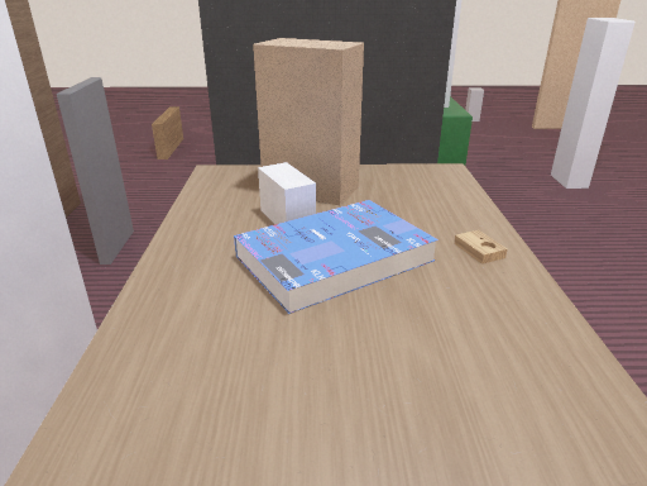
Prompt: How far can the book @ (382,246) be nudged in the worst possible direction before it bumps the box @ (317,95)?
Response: 7 centimeters.

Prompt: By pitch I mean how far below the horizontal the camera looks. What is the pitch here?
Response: 29 degrees.

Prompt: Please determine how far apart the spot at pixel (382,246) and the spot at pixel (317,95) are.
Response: 28 centimeters.

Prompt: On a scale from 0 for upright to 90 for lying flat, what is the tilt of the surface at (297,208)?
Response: 0 degrees.

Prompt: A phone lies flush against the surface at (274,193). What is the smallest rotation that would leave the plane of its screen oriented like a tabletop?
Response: 90 degrees.

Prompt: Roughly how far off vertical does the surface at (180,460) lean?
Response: 90 degrees.

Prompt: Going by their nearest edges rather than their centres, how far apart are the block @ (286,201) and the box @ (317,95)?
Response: 3 centimeters.

